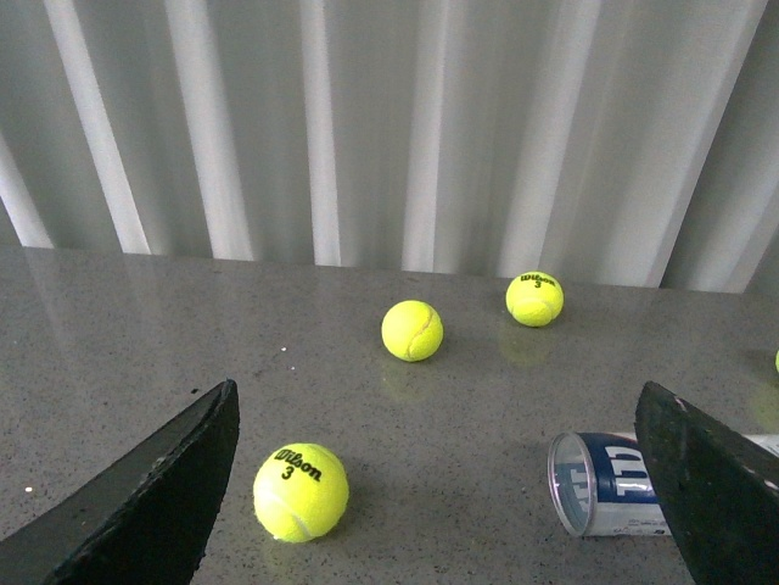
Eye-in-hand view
**Question:** fingers -> the yellow ball located at column 301, row 486: lateral, vertical, depth (cm)?
**Answer:** 6.7 cm to the left, then 20.0 cm down, then 14.0 cm forward

**Question:** fingers -> the can: lateral, vertical, depth (cm)?
**Answer:** 13.4 cm to the right, then 20.2 cm down, then 13.8 cm forward

